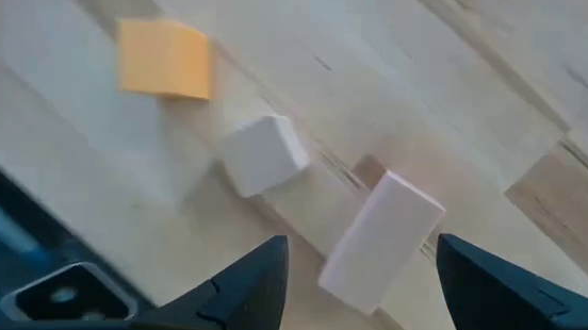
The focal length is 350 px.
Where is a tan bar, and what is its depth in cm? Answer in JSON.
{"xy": [380, 242], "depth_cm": 16.3}
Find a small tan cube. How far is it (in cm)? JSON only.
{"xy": [163, 59], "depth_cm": 15.0}
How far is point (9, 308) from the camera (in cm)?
15.1
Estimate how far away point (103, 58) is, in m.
0.180
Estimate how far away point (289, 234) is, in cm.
18.7
